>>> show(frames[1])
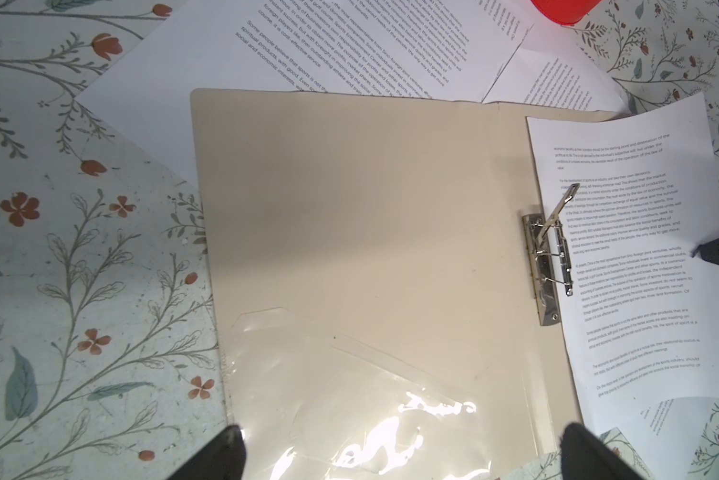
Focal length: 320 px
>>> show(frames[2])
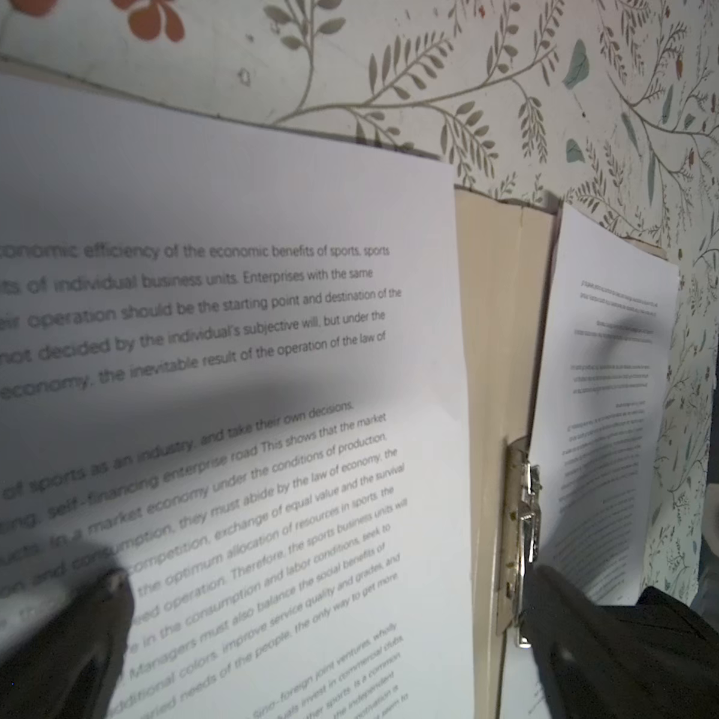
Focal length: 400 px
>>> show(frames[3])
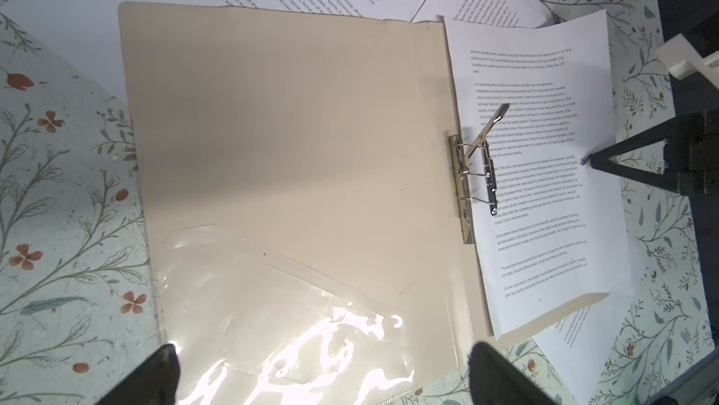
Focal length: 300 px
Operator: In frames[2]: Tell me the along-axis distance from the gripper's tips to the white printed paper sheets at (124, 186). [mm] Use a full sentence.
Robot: Depth-wise, along the approach, the white printed paper sheets at (124, 186) lies in front of the fingers by 35 millimetres.
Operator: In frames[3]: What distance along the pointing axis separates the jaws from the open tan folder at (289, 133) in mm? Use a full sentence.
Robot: The axial distance from the jaws to the open tan folder at (289, 133) is 164 millimetres.
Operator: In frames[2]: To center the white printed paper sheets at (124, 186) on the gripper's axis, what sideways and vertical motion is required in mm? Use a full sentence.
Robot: To face the white printed paper sheets at (124, 186) head-on, the hand should translate 44 millimetres left and 80 millimetres up.
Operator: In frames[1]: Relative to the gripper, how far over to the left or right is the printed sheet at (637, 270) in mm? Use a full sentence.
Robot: The sideways correction needed to align the end effector with the printed sheet at (637, 270) is 270 millimetres right.
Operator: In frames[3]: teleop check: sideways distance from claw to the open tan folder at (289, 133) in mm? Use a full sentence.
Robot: The arm's lateral step to align the jaws with the open tan folder at (289, 133) is 24 millimetres left.
